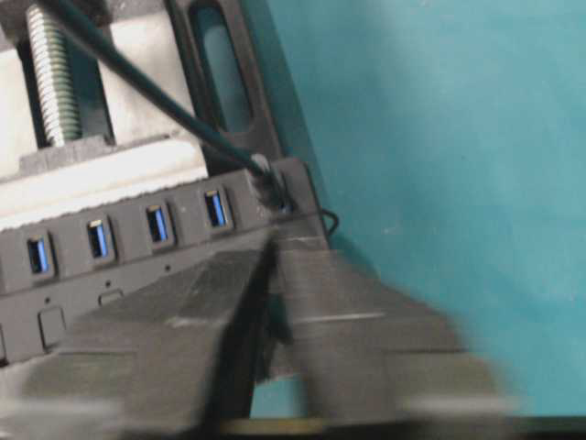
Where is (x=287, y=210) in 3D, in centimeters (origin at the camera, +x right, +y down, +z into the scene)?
(-0.1, -0.6, 20.6)

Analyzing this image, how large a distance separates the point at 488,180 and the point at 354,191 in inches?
2.34

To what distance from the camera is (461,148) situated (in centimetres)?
26.7

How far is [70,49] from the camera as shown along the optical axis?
27.4cm

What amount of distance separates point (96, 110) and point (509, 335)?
0.21 m

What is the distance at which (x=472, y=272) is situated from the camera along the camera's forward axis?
0.838 feet

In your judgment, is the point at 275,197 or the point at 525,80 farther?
the point at 525,80

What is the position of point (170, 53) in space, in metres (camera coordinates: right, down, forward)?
(-0.050, -0.073, 0.250)

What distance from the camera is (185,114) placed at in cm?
12.4

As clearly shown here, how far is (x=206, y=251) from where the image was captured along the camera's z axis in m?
0.20

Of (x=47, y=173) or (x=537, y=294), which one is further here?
(x=537, y=294)

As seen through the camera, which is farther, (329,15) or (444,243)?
(329,15)

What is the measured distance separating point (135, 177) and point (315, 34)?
12.2 cm

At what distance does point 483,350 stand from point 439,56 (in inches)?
5.31

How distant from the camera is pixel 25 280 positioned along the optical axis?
20.1 centimetres

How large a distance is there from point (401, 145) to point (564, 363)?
115 millimetres

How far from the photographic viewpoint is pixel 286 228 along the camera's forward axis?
0.20m

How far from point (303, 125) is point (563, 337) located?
144 mm

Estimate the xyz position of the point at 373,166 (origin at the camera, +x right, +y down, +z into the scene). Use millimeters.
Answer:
(37, -27, 266)

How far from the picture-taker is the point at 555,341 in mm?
248

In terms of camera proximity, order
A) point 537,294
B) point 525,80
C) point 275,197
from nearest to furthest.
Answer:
point 275,197, point 537,294, point 525,80

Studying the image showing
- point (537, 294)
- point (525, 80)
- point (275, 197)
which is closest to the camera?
point (275, 197)

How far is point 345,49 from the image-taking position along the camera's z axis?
27.9cm
